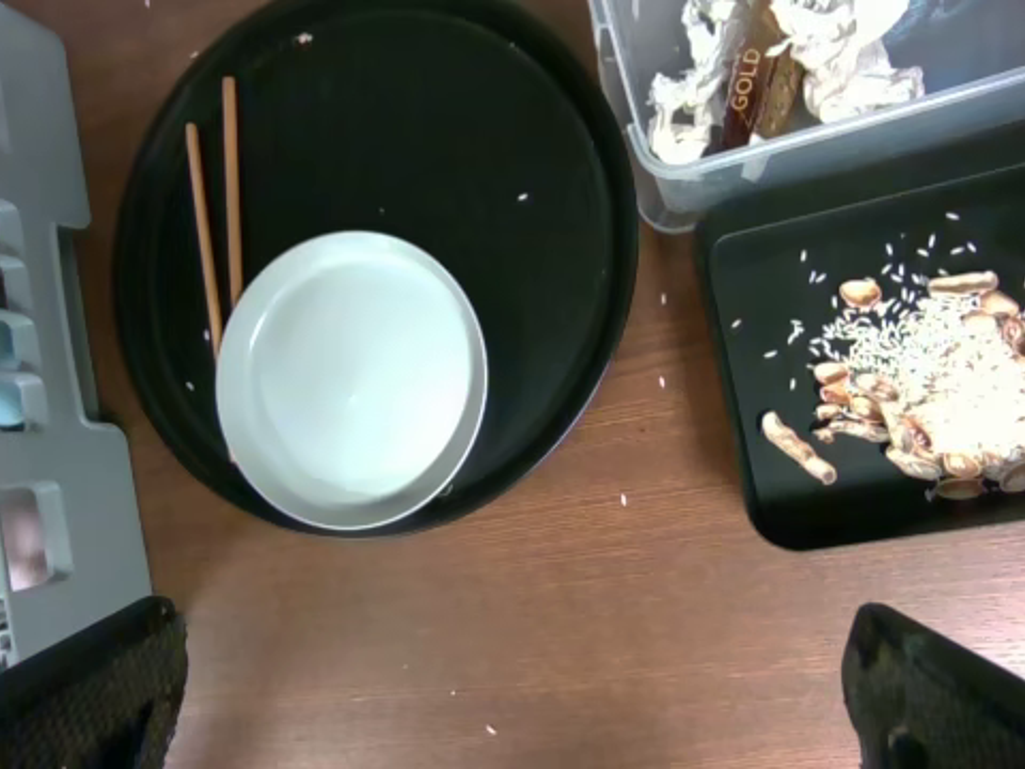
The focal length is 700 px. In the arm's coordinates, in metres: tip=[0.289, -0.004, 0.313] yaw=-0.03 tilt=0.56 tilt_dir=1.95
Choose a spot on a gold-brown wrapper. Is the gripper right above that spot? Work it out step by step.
Gold-brown wrapper: at (754, 77)
Where the gripper would land: (645, 483)
Offset right in the picture ≈ 0.062 m
Offset up in the picture ≈ 0.221 m
Picture right, in the arm's axes = (cos(yaw), sin(yaw)) = (cos(-0.03), sin(-0.03)) = (1.000, -0.030)
Picture up, in the arm's axes = (-sin(yaw), cos(yaw)) = (0.030, 1.000)
Move = offset right × picture right + offset up × picture up = 0.062 × (1.000, -0.030) + 0.221 × (0.030, 1.000) = (0.069, 0.219) m
Goal = tip + move = (0.289, -0.004) + (0.069, 0.219) = (0.358, 0.215) m
Distance to move = √(0.069² + 0.219²) = 0.230 m
Lined up (within 0.02 m)? 0.230 ≥ 0.02, so no
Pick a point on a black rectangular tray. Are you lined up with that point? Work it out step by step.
Black rectangular tray: at (771, 321)
Where the gripper would land: (645, 483)
Offset right in the picture ≈ 0.072 m
Offset up in the picture ≈ 0.093 m
Picture right, in the arm's axes = (cos(yaw), sin(yaw)) = (cos(-0.03), sin(-0.03)) = (1.000, -0.030)
Picture up, in the arm's axes = (-sin(yaw), cos(yaw)) = (0.030, 1.000)
Move = offset right × picture right + offset up × picture up = 0.072 × (1.000, -0.030) + 0.093 × (0.030, 1.000) = (0.075, 0.091) m
Goal = tip + move = (0.289, -0.004) + (0.075, 0.091) = (0.364, 0.087) m
Distance to move = √(0.075² + 0.091²) = 0.118 m
Lined up (within 0.02 m)? 0.118 ≥ 0.02, so no
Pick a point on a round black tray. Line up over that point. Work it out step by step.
Round black tray: at (432, 129)
Where the gripper would land: (645, 483)
Offset right in the picture ≈ -0.134 m
Offset up in the picture ≈ 0.226 m
Picture right, in the arm's axes = (cos(yaw), sin(yaw)) = (cos(-0.03), sin(-0.03)) = (1.000, -0.030)
Picture up, in the arm's axes = (-sin(yaw), cos(yaw)) = (0.030, 1.000)
Move = offset right × picture right + offset up × picture up = -0.134 × (1.000, -0.030) + 0.226 × (0.030, 1.000) = (-0.127, 0.230) m
Goal = tip + move = (0.289, -0.004) + (-0.127, 0.230) = (0.162, 0.226) m
Distance to move = √((-0.127)² + 0.230²) = 0.263 m
Lined up already (within 0.02 m)? 0.263 ≥ 0.02, so no
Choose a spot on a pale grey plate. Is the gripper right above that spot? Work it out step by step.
Pale grey plate: at (353, 379)
Where the gripper would land: (645, 483)
Offset right in the picture ≈ -0.186 m
Offset up in the picture ≈ 0.063 m
Picture right, in the arm's axes = (cos(yaw), sin(yaw)) = (cos(-0.03), sin(-0.03)) = (1.000, -0.030)
Picture up, in the arm's axes = (-sin(yaw), cos(yaw)) = (0.030, 1.000)
Move = offset right × picture right + offset up × picture up = -0.186 × (1.000, -0.030) + 0.063 × (0.030, 1.000) = (-0.184, 0.069) m
Goal = tip + move = (0.289, -0.004) + (-0.184, 0.069) = (0.105, 0.065) m
Distance to move = √((-0.184)² + 0.069²) = 0.197 m
Lined up (within 0.02 m)? 0.197 ≥ 0.02, so no
